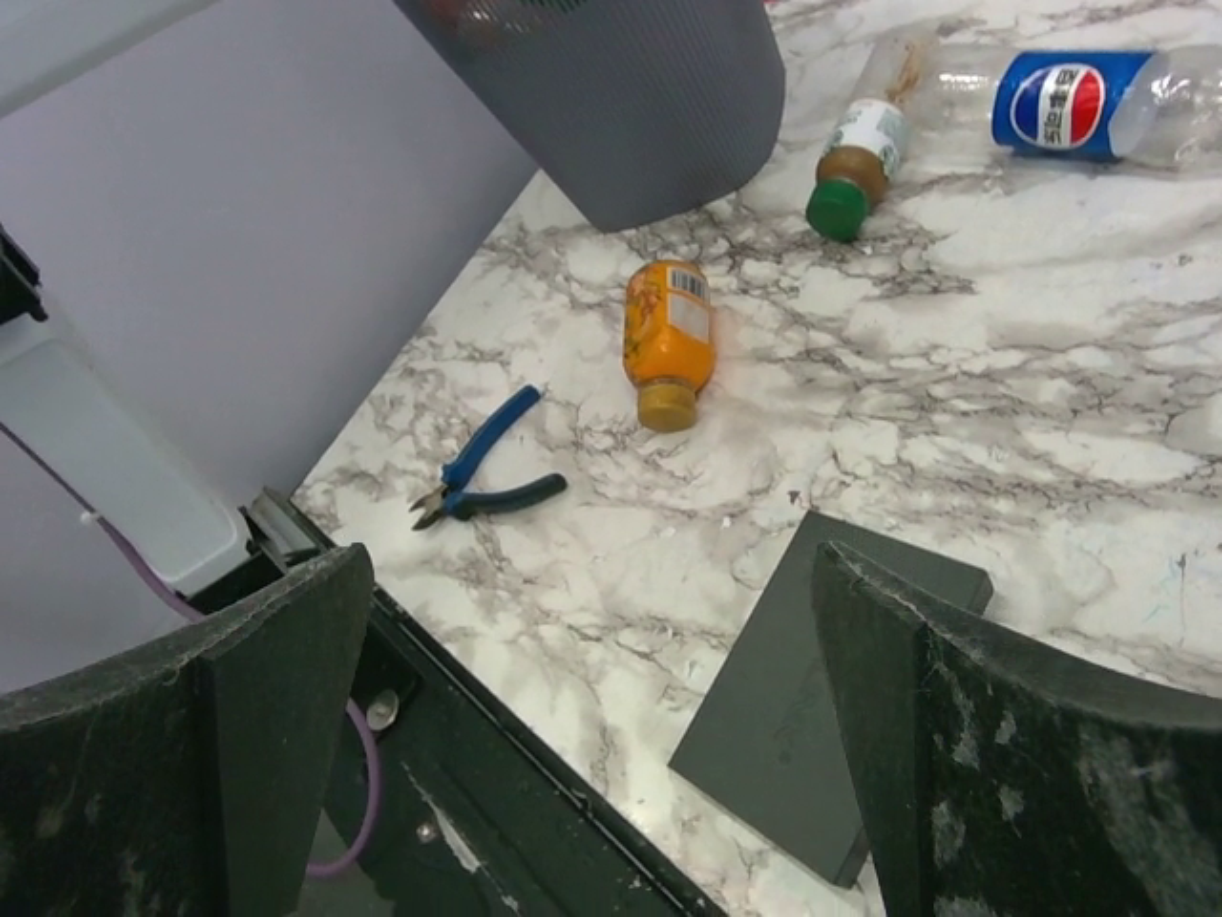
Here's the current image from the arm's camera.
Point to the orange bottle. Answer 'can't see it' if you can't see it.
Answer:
(669, 342)
